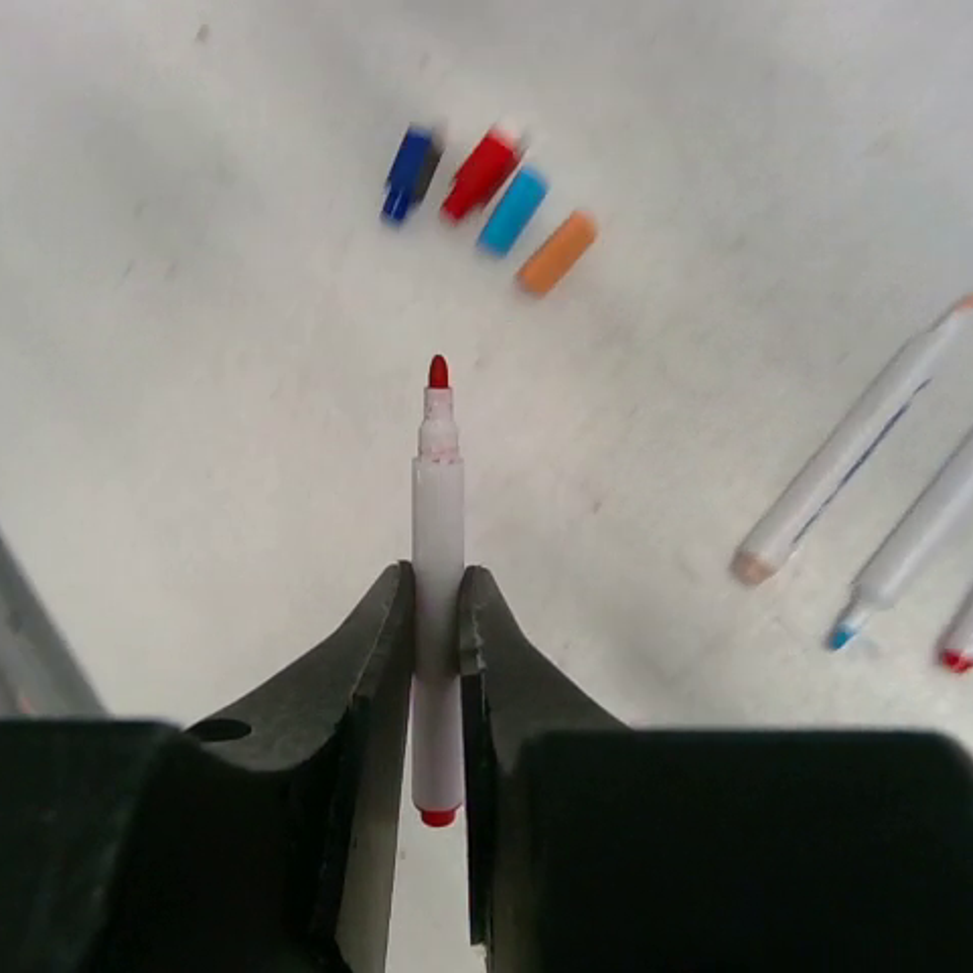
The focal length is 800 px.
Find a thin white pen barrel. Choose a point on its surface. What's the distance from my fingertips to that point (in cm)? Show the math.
Where the fingertips would meet: pixel (439, 587), depth ≈ 14.9 cm
Thin white pen barrel: pixel (438, 477), depth ≈ 14.2 cm
Forward = object depth - fingertip depth = 14.2 - 14.9 = -0.7 cm
Right of the fingertips ≈ 0.0 cm
Down from the fingertips ≈ -2.0 cm
Total distance = √(forward² + right² + down²) = √((-0.7)² + 0.0² + (-2.0)²) = 2.1 cm
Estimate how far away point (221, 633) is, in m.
0.31
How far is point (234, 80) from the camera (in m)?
0.34
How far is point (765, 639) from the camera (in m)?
0.25
